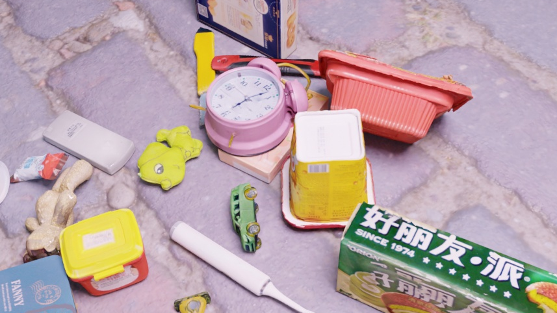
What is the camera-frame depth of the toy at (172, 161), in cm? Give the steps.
Edge pixels: (187, 126), (150, 183)
True size across the line of sight ≈ 9.2 cm
Apparent size = √((187 − 150)² + (183 − 126)²) = 68 px
Focal length ≈ 600 px
Depth = focal length × true size / apparent size = 600 × 9.2 / 68 = 81.2 cm
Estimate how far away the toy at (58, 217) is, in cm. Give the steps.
Edge pixels: (79, 160), (30, 260)
True size across the line of sight ≈ 14.4 cm
Apparent size = √((79 − 30)² + (260 − 160)²) = 111 px
Depth = focal length × true size / apparent size = 600 × 14.4 / 111 = 77.8 cm
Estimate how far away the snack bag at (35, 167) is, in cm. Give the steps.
Edge pixels: (10, 181), (67, 155)
True size across the line of sight ≈ 8.5 cm
Apparent size = √((67 − 10)² + (181 − 155)²) = 63 px
Depth = focal length × true size / apparent size = 600 × 8.5 / 63 = 81.0 cm
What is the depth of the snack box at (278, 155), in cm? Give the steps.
Edge pixels: (225, 163), (327, 96)
True size across the line of sight ≈ 16.8 cm
Apparent size = √((327 − 225)² + (163 − 96)²) = 122 px
Depth = focal length × true size / apparent size = 600 × 16.8 / 122 = 82.6 cm
